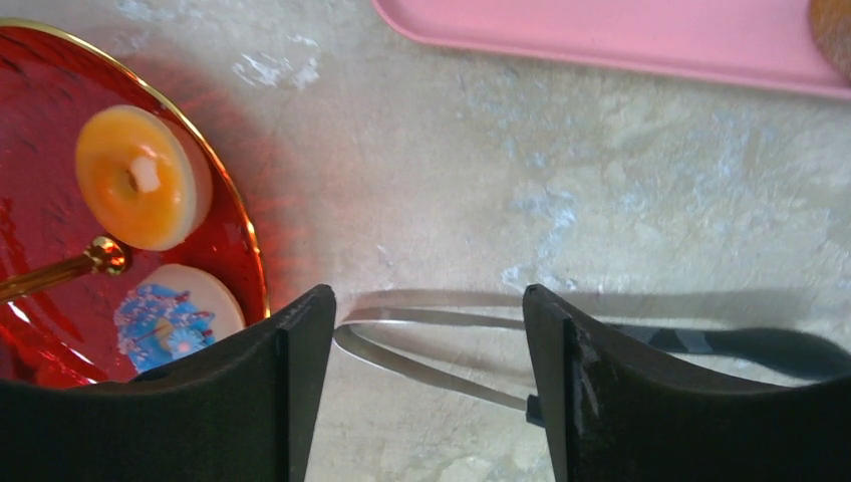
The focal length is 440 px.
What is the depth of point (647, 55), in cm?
18.5
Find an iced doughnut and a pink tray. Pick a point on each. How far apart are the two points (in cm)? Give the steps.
Iced doughnut: pixel (143, 170), depth ~ 19.7 cm
Pink tray: pixel (719, 40), depth ~ 17.8 cm
Gap in the image plane ~ 25.6 cm
Depth gap = 19.7 - 17.8 = 1.9 cm
Straight-line distance = sqrt(gap in the image plane**2 + depth gap**2) = sqrt(25.6**2 + 1.9**2) = 25.7 cm
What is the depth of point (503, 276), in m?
0.23
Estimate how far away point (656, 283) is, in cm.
21.3
